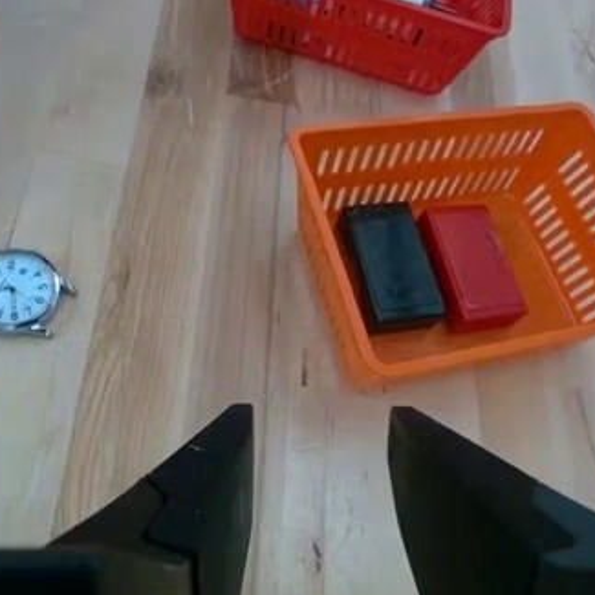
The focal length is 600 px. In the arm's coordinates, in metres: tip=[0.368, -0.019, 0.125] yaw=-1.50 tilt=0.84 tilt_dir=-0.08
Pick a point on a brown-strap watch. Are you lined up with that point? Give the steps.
Brown-strap watch: pixel (10, 288)
Where the gripper would land if lowered vertically: (233, 534)
Gap right in the picture ~ -0.100 m
Gap up in the picture ~ 0.095 m
Picture right, in the arm's axes = (cos(yaw), sin(yaw)) = (cos(-1.50), sin(-1.50)) = (0.071, -0.997)
Picture up, in the arm's axes = (-sin(yaw), cos(yaw)) = (0.997, 0.071)
Move = gap right * picture right + gap up * picture up = -0.100 * (0.071, -0.997) + 0.095 * (0.997, 0.071) = (0.088, 0.106) m
Target = tip + move = (0.368, -0.019) + (0.088, 0.106) = (0.456, 0.087) m
Distance to move = sqrt(0.088**2 + 0.106**2) = 0.138 m
Lined up (within 0.02 m)? 0.138 >= 0.02, so no
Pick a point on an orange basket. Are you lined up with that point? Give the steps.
Orange basket: pixel (495, 227)
Where the gripper would land if lowered vertically: (233, 534)
Gap right in the picture ~ 0.121 m
Gap up in the picture ~ 0.144 m
Picture right, in the arm's axes = (cos(yaw), sin(yaw)) = (cos(-1.50), sin(-1.50)) = (0.071, -0.997)
Picture up, in the arm's axes = (-sin(yaw), cos(yaw)) = (0.997, 0.071)
Move = gap right * picture right + gap up * picture up = 0.121 * (0.071, -0.997) + 0.144 * (0.997, 0.071) = (0.152, -0.110) m
Target = tip + move = (0.368, -0.019) + (0.152, -0.110) = (0.520, -0.129) m
Distance to move = sqrt(0.152**2 + (-0.110)**2) = 0.188 m
Lined up (within 0.02 m)? 0.188 >= 0.02, so no
